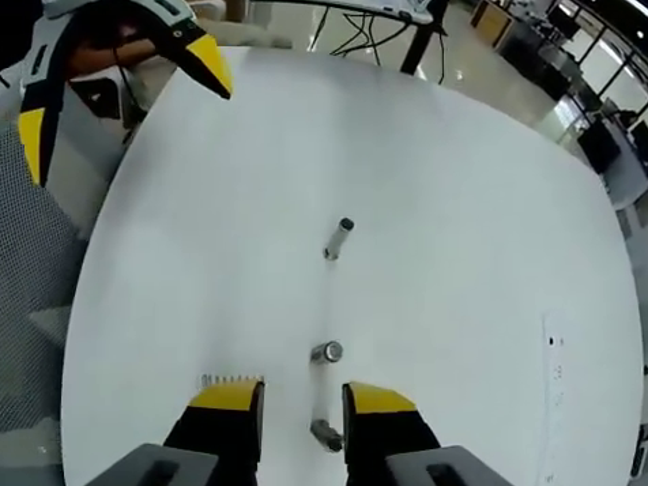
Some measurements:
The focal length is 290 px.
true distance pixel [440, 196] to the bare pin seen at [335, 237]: 182 millimeters
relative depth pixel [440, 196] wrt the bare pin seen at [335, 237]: 101 millimeters
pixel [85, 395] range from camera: 166 millimeters
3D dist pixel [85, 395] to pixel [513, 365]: 461 millimeters
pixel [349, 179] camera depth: 324 millimeters
